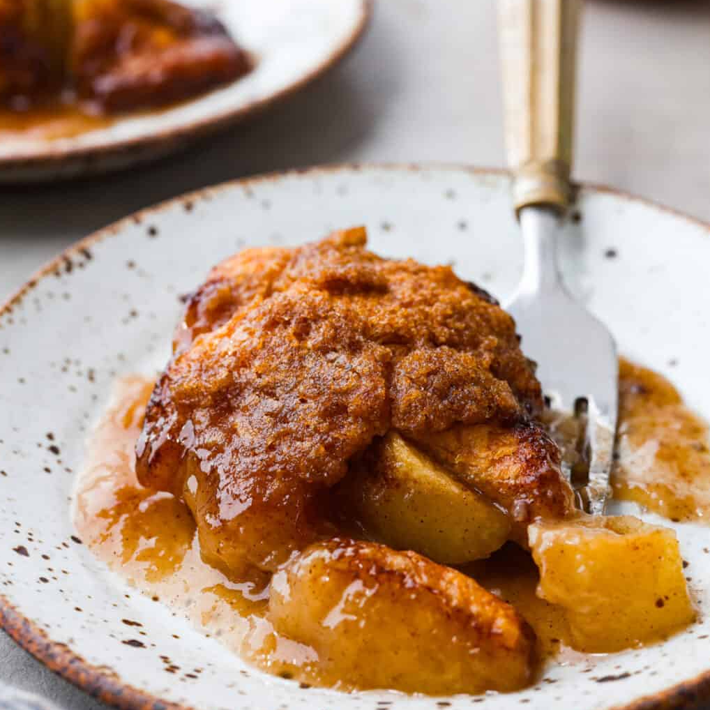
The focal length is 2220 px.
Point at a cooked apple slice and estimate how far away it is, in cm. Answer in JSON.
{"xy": [398, 621], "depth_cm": 37.8}
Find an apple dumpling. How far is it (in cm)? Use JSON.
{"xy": [344, 405], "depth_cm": 40.5}
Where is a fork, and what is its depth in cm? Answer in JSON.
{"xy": [547, 197], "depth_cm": 49.5}
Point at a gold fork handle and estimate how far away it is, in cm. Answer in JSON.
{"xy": [540, 66], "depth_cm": 52.5}
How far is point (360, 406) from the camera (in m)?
0.40
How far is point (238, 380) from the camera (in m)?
0.41
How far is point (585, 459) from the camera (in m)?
0.43
